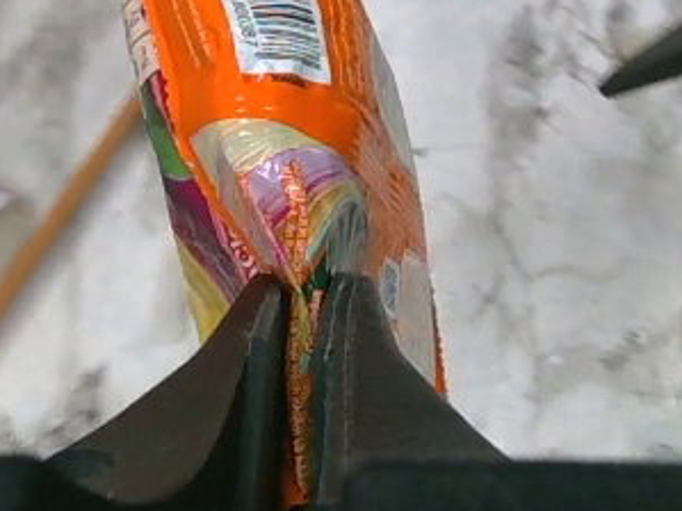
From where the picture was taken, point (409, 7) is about 506 mm away.
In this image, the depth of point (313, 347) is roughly 110 mm.
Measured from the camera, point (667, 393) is 449 mm away.
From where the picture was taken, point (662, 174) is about 475 mm away.
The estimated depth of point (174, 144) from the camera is 153 mm.
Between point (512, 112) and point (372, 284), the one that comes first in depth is point (372, 284).
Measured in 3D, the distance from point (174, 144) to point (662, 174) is 380 mm.
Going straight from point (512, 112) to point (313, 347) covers 401 mm.
